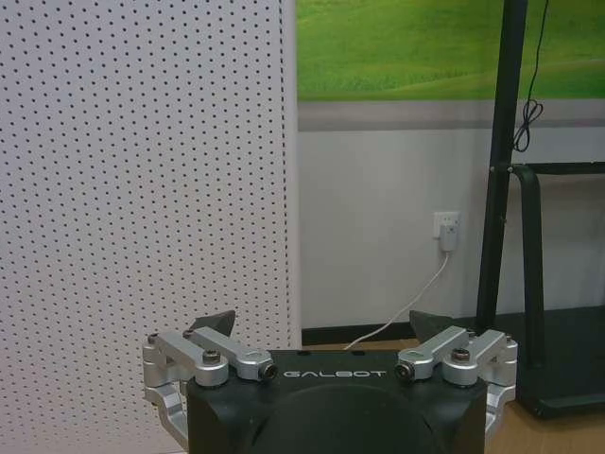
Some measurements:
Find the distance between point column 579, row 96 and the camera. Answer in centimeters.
114.5 cm.
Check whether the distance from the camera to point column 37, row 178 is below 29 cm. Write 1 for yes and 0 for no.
0
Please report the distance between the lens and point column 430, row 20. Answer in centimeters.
105.3 cm.
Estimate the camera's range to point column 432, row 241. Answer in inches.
47.3 in.
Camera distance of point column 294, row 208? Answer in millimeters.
607 mm.
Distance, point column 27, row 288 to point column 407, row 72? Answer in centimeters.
104.7 cm.
